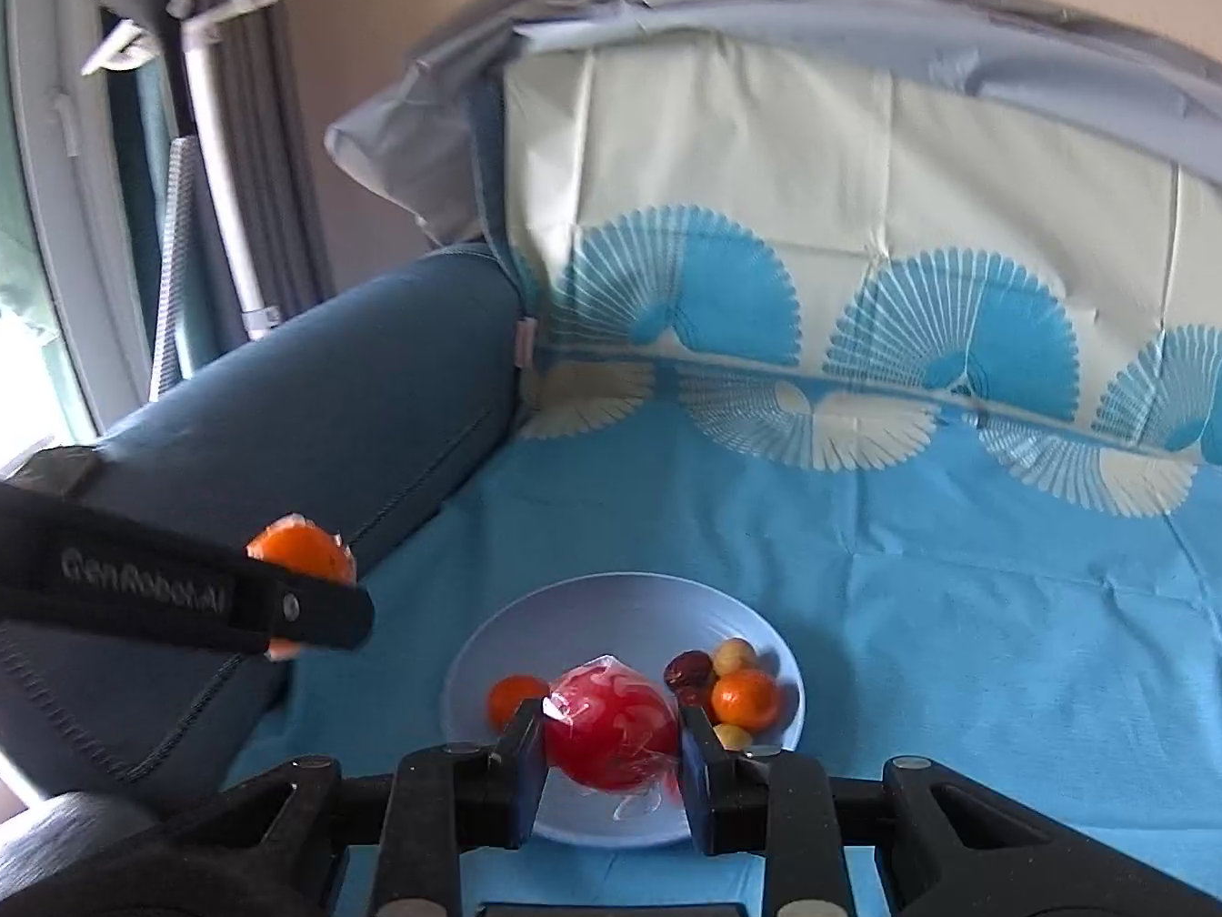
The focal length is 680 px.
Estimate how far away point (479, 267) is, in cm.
66.8
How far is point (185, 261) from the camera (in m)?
0.636
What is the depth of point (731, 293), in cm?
63.6
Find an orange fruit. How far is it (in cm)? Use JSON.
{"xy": [744, 700], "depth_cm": 35.0}
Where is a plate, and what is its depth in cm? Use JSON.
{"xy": [643, 618], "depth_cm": 42.9}
